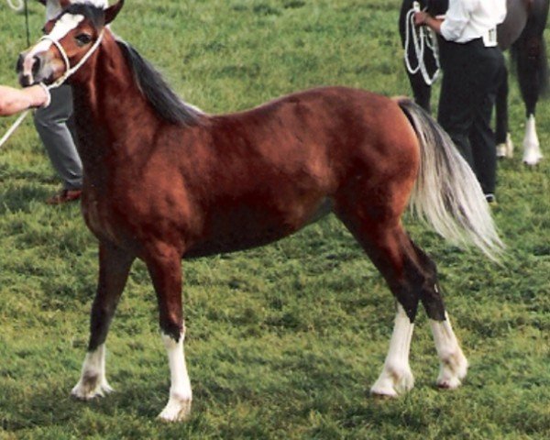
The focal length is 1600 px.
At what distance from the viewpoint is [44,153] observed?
1238 centimetres

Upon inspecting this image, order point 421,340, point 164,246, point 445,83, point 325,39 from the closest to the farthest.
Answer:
point 164,246, point 421,340, point 445,83, point 325,39

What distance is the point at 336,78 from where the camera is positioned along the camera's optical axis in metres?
14.7

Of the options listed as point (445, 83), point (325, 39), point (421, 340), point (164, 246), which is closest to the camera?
point (164, 246)

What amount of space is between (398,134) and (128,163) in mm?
1287

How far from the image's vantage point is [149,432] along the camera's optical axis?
7.08m

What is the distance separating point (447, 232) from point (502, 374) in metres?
0.76

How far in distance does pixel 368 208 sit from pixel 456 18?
321 centimetres

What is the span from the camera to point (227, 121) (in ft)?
24.5

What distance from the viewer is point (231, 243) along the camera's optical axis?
7477 mm

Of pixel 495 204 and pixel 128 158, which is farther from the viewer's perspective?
pixel 495 204

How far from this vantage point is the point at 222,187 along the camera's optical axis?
24.1 ft

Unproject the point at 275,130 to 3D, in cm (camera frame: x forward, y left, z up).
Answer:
(744, 0, 41)

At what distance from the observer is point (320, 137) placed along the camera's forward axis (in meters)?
7.46

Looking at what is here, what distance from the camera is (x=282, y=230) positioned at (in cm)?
753

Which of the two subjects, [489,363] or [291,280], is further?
[291,280]

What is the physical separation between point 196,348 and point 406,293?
1414 mm

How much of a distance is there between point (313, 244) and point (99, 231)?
10.7ft

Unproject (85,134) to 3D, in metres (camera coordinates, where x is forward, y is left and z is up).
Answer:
(7.25, 0.86, 0.39)

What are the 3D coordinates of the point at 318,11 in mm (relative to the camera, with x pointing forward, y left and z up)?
(16891, -459, 2197)

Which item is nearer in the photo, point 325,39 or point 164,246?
point 164,246

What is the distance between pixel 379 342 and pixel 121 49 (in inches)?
92.2

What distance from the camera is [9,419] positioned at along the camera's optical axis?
7.29 metres
